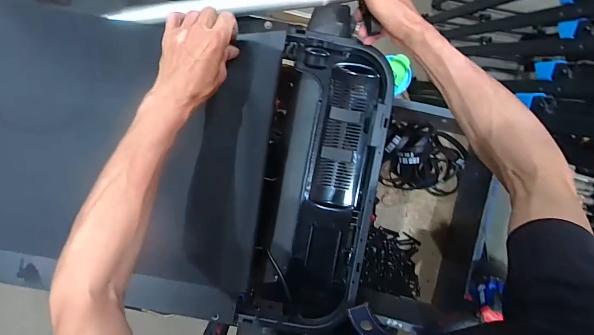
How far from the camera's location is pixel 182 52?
42.2 cm

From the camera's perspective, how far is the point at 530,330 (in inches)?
12.98

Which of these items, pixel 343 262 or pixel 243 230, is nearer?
pixel 243 230

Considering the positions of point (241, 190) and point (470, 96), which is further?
point (241, 190)

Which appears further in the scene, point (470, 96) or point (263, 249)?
point (263, 249)

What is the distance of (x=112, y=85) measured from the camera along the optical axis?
2.076ft

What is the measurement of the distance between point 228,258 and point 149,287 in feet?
0.435

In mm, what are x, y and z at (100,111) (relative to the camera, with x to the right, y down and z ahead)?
(-369, -106, 642)

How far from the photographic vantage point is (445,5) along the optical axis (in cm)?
135.9

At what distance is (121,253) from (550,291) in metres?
0.412

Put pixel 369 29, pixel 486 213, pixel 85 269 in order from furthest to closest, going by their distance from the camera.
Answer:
pixel 486 213 → pixel 369 29 → pixel 85 269

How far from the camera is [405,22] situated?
453mm

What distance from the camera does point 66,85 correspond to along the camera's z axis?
23.77 inches

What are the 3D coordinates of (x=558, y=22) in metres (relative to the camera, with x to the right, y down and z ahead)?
(0.529, -0.293, 0.706)

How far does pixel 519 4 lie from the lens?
0.824 meters

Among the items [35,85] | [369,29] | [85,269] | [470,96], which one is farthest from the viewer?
[35,85]

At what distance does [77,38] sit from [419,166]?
75.9 centimetres

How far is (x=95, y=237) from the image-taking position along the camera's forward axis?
34.3 cm

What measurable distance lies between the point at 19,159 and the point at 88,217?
38.1 cm

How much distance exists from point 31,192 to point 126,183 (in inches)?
15.34

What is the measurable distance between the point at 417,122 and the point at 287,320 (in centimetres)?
54.8

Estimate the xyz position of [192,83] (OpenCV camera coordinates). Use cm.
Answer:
(-12.7, -10.2, 41.8)

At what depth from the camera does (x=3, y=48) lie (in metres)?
0.540
